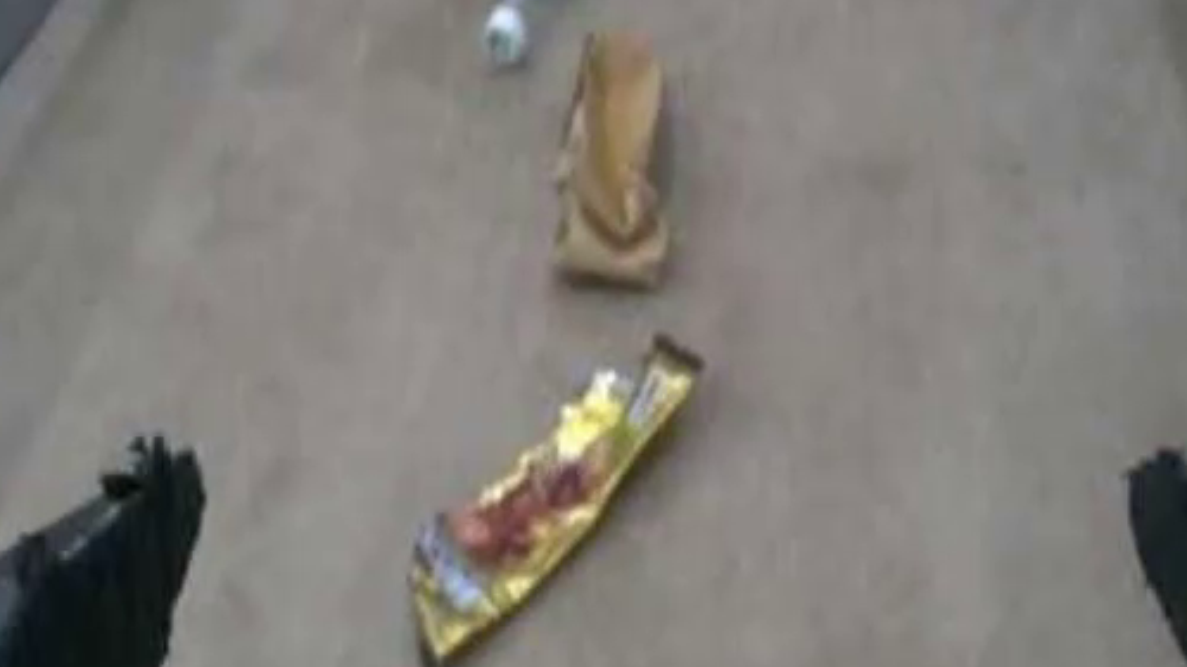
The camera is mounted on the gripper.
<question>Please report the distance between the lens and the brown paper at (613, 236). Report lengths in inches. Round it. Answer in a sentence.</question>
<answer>The brown paper at (613, 236) has a depth from the camera of 29 inches.</answer>
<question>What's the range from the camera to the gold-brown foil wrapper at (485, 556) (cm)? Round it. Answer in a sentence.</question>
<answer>The range from the camera to the gold-brown foil wrapper at (485, 556) is 64 centimeters.</answer>
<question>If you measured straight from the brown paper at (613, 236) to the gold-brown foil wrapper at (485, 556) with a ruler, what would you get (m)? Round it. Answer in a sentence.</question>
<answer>The estimated distance from the gold-brown foil wrapper at (485, 556) to the brown paper at (613, 236) is 0.19 meters.</answer>
